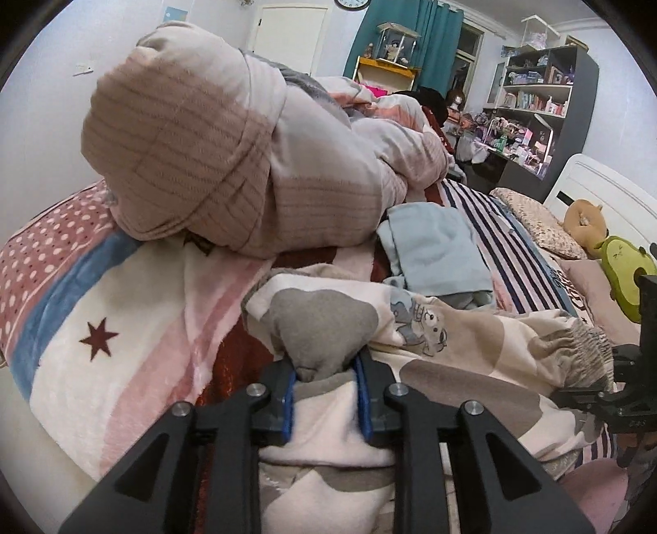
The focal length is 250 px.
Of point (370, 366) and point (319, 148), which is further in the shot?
point (319, 148)

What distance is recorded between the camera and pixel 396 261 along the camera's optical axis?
365 millimetres

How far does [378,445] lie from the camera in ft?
0.216

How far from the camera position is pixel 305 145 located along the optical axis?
26.6 cm

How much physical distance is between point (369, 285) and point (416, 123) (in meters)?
0.845

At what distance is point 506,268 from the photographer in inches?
21.55

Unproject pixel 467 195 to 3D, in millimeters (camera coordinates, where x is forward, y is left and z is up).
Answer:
(1021, -677, 388)

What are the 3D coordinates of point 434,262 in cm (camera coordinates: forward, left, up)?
(30.8, -14.1, 1.8)

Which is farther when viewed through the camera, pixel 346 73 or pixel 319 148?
pixel 346 73

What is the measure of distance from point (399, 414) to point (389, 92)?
2962 millimetres

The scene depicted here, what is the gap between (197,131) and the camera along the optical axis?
17.0cm

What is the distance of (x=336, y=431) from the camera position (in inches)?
2.74

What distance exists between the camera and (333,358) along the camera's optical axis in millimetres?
90

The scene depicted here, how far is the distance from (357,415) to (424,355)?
0.071 metres

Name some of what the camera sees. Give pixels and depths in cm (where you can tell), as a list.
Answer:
- pants (472, 341): 15.6 cm
- folded light blue garment (435, 251): 33.0 cm
- star-print blanket (103, 321)

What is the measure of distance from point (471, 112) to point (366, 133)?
2.777 meters

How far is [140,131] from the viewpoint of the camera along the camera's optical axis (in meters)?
0.139

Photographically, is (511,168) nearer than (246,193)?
No
